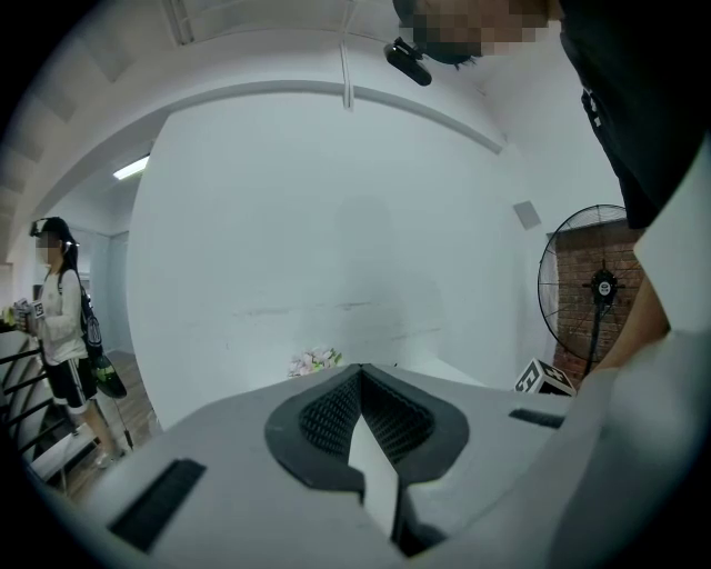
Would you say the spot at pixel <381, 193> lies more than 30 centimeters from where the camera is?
yes
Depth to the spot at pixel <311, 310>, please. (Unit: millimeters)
578 millimeters
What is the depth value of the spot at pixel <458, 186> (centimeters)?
78.4 centimeters
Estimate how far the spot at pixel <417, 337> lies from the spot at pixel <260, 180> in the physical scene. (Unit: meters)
0.904 meters
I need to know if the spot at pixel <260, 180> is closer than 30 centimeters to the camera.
no
